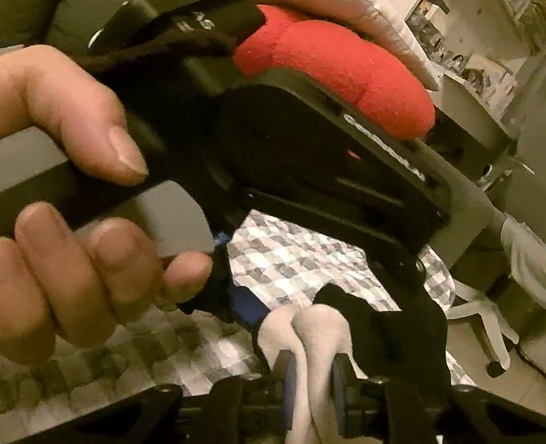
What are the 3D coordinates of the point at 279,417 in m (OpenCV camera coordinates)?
(0.001, 0.047, 0.086)

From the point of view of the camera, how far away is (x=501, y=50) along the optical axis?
161.3 cm

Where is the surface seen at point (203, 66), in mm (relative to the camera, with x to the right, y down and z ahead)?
(-23, -49, 116)

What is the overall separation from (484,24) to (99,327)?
2.02 meters

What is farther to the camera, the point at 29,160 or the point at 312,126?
the point at 312,126

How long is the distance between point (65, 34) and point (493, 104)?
1764 mm

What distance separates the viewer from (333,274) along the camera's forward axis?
35.3 cm

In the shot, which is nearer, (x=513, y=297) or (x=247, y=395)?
(x=247, y=395)

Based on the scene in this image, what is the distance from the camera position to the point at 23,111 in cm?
9.4

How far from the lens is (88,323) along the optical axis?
0.314 ft

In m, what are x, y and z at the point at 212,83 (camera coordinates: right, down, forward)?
(-0.019, -0.043, 0.116)

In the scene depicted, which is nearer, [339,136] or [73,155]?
[73,155]

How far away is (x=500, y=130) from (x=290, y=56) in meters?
1.24

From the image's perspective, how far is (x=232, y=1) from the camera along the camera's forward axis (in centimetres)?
14.2

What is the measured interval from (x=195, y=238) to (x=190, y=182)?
1.9cm

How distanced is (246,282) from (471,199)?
0.43 metres

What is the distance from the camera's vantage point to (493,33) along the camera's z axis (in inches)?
60.94

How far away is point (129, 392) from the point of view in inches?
6.73

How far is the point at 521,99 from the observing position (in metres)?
1.53

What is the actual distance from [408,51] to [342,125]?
53.7 cm

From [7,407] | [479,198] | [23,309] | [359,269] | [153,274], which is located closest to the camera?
[23,309]

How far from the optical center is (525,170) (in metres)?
1.22

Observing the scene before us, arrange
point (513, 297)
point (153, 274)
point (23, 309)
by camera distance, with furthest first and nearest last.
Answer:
point (513, 297)
point (153, 274)
point (23, 309)
